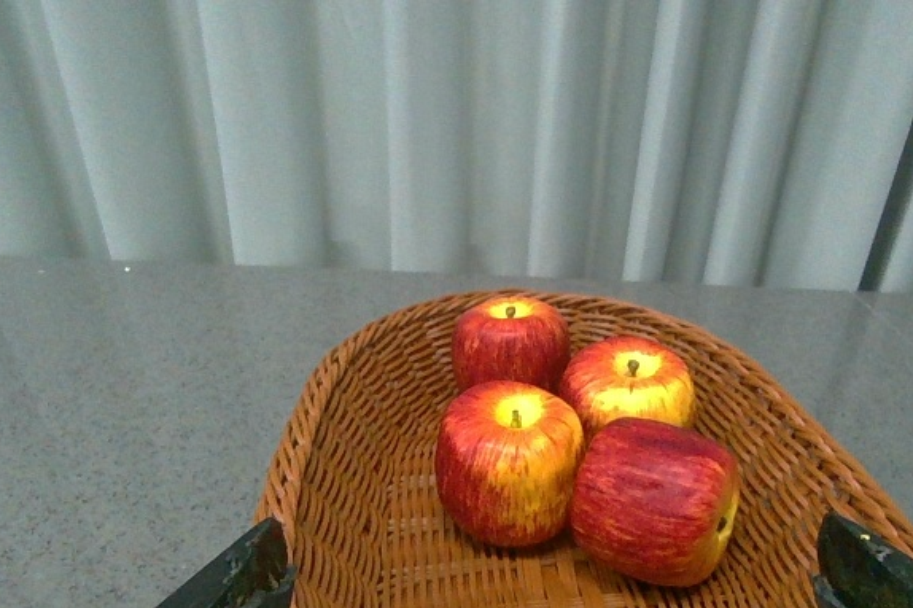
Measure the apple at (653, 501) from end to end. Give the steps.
True span ~ 6.6 cm
Edges: (576, 484), (733, 520)
Apparent span = sqrt((733 - 576)**2 + (520 - 484)**2) = 161 px
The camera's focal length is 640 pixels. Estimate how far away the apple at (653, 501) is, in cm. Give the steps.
Distance = focal length * true span / apparent span = 640 * 6.6 / 161 = 26.2 cm
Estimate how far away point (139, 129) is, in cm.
61.2
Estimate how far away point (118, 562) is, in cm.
29.6
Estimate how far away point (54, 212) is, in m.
0.68
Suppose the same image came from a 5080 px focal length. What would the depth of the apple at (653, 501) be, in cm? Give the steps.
Distance = focal length * true span / apparent span = 5080 * 6.6 / 161 = 208.2 cm
